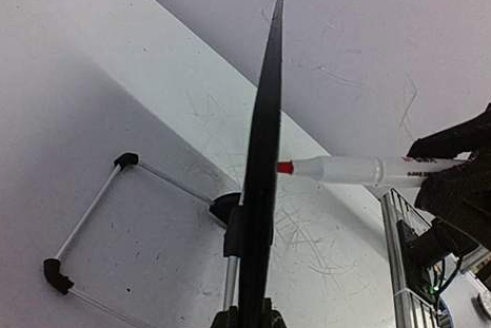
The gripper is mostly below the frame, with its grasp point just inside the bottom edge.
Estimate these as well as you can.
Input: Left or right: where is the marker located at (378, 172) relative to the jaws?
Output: Looks like right.
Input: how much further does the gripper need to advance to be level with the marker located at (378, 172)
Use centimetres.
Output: Around 3 cm to go.
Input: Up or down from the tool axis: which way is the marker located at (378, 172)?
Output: Move up.
